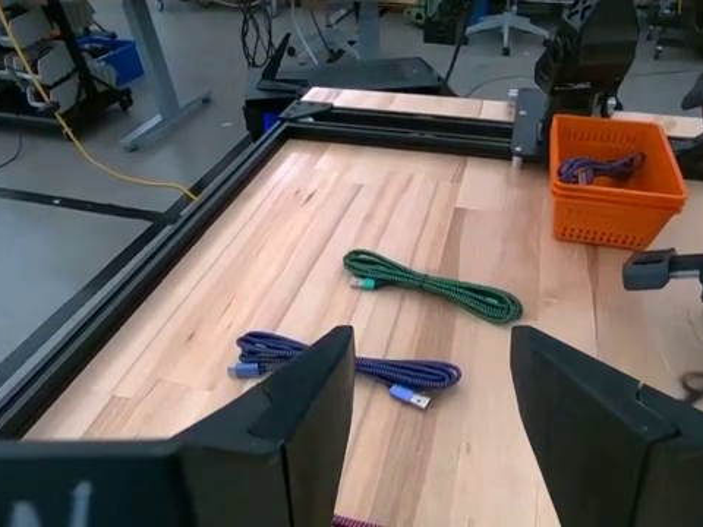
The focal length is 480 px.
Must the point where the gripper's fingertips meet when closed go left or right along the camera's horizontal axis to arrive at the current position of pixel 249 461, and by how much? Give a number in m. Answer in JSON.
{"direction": "left", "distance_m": 0.031}

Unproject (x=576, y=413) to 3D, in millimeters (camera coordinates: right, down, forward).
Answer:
(36, 24, 73)

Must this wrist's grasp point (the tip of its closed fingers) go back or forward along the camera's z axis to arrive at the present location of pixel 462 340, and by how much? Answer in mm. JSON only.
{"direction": "forward", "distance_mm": 269}

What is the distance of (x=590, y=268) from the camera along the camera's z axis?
0.426 m

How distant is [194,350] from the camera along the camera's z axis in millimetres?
393

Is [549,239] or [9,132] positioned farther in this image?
[9,132]

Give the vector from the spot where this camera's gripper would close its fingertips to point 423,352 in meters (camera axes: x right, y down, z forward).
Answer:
(0.038, 0.050, 0.263)

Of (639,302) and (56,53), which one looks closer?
(639,302)

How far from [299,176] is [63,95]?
2832mm

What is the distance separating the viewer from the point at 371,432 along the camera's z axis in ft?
1.062

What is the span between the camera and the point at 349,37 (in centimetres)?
349.8

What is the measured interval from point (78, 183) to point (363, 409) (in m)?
2.596

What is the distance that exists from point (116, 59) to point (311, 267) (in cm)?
348.8

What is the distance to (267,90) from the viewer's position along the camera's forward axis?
1.277m

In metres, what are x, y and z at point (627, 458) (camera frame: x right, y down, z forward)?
(0.037, 0.026, 0.059)

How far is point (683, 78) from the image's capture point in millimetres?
3072

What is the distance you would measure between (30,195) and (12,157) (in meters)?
0.498

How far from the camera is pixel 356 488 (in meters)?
0.295

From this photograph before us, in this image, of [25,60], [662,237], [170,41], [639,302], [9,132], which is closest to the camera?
[639,302]

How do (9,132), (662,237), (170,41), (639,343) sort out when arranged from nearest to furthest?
(639,343) → (662,237) → (9,132) → (170,41)

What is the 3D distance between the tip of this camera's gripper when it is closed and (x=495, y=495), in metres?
0.225

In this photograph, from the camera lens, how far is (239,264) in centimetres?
47.2

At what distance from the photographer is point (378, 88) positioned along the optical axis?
1.250 meters

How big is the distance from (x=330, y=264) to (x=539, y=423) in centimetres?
38.0

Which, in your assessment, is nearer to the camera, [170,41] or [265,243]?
[265,243]

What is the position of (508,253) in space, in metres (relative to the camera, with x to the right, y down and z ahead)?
(0.154, -0.009, 0.452)

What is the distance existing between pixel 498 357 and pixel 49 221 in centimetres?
240.1
